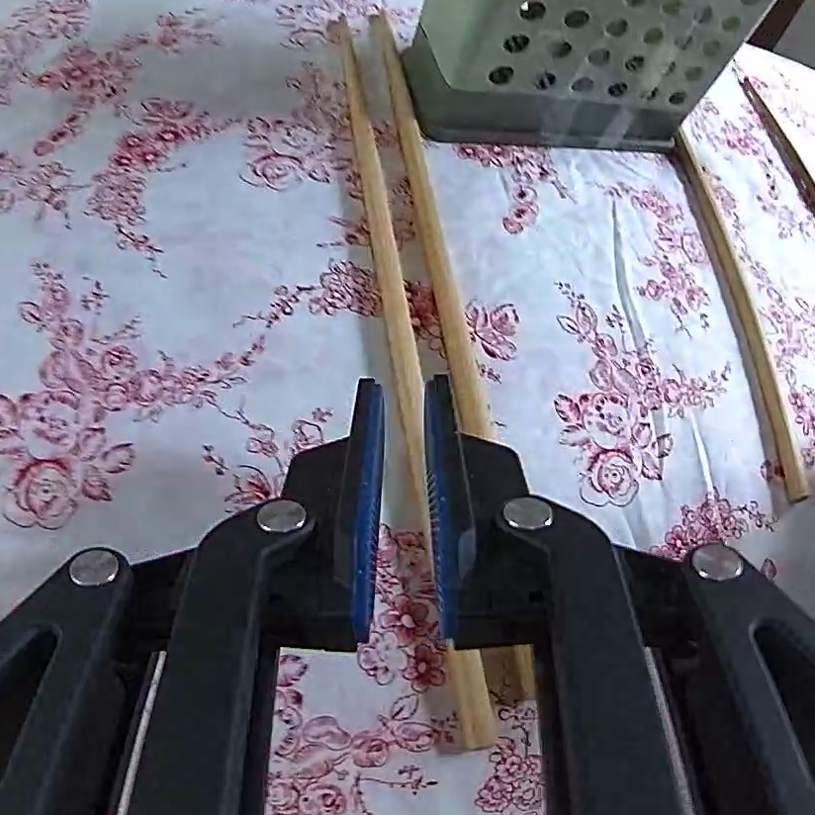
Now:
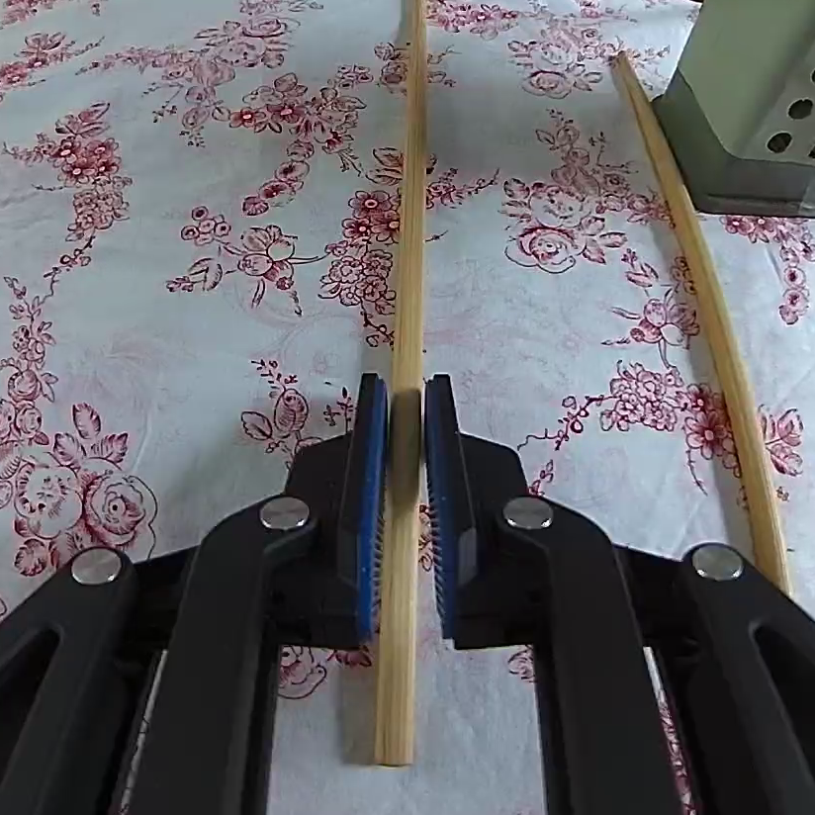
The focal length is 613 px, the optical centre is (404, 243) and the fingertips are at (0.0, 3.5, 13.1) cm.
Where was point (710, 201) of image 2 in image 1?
[443, 131]
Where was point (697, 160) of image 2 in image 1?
[428, 96]
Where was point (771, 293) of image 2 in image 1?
[496, 207]
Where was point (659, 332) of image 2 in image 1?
[372, 237]
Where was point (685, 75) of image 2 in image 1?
[424, 24]
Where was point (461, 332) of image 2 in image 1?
[196, 237]
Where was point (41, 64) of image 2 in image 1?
out of view
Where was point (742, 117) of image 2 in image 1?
[460, 53]
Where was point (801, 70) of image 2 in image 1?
[508, 8]
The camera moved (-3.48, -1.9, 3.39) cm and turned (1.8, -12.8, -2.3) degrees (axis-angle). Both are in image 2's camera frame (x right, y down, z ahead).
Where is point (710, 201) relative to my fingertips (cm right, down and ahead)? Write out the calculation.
In image 1: (443, 131)
Lens distortion: too large to triangulate
Depth ≈ 18.0 cm
Right of the camera ≈ 9.9 cm
Down from the camera ≈ -1.4 cm
Offset = (right, down, depth) - fingertips = (9.9, -1.4, 18.0) - (0.0, 3.5, 13.1) = (9.9, -4.9, 4.9) cm
Would the fingertips close on that exact spot? no
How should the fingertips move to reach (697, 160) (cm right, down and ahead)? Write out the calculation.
In image 1: (428, 96)
Lens distortion: too large to triangulate
Depth ≈ 18.1 cm
Right of the camera ≈ 9.5 cm
Down from the camera ≈ -2.7 cm
Offset = (right, down, depth) - fingertips = (9.5, -2.7, 18.1) - (0.0, 3.5, 13.1) = (9.5, -6.2, 5.0) cm
Would the fingertips close on that exact spot? no
